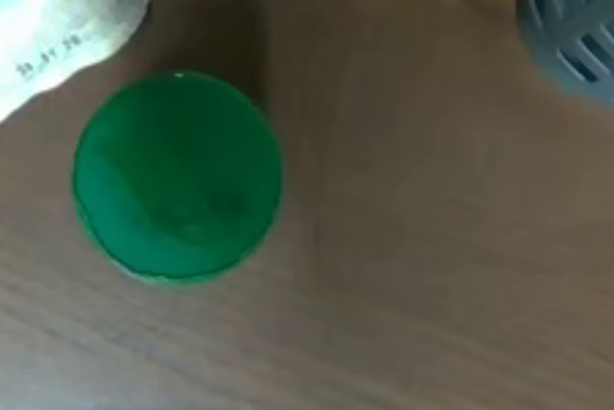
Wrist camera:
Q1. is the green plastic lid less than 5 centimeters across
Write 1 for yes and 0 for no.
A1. 0

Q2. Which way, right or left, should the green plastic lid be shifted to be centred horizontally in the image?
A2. right

